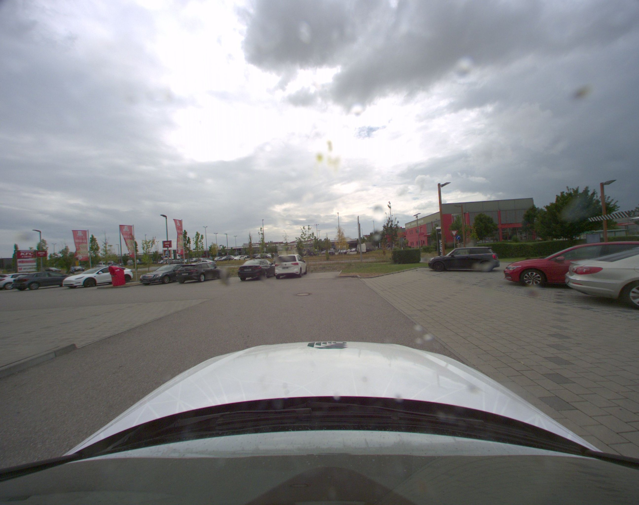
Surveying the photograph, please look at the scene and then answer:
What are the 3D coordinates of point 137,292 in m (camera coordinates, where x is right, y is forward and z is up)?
(-10.43, 13.37, -2.26)

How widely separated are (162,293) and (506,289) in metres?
15.0

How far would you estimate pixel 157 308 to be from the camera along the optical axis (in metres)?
7.50

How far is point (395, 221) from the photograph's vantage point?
24.0m

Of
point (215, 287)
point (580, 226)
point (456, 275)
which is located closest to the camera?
point (456, 275)

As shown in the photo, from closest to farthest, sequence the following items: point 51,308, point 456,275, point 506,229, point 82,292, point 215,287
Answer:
point 51,308 < point 456,275 < point 215,287 < point 82,292 < point 506,229

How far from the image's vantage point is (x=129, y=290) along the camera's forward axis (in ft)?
47.6

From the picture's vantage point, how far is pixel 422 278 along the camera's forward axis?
1213cm

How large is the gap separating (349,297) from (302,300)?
5.18ft

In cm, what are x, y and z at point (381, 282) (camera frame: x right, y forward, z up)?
(270, 1123, -148)

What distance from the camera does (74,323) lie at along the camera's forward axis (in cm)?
602

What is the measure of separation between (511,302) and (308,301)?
5545mm

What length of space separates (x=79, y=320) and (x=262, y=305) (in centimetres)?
467

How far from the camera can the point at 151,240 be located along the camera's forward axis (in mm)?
27820

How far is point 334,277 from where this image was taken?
588 inches

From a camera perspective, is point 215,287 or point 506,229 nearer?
point 215,287

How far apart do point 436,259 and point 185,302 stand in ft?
45.0

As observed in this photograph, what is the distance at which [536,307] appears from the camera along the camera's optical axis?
18.5ft

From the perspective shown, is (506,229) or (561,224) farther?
(506,229)

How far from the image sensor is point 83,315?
724 cm

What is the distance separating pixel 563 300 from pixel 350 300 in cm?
549

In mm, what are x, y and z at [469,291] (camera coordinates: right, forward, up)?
(4941, 8147, -1351)

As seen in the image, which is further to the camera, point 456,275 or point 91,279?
point 91,279
